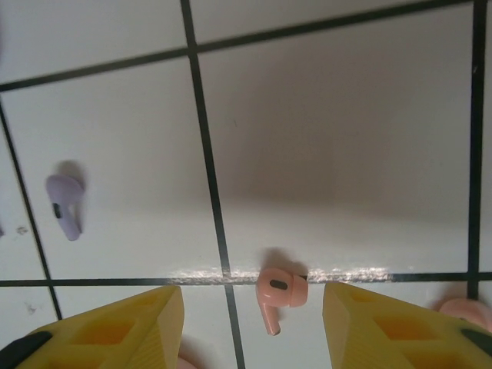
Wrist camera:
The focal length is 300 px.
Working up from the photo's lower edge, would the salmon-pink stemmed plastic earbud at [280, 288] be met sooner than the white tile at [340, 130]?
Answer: Yes
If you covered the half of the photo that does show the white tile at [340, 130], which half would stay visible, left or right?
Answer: Left
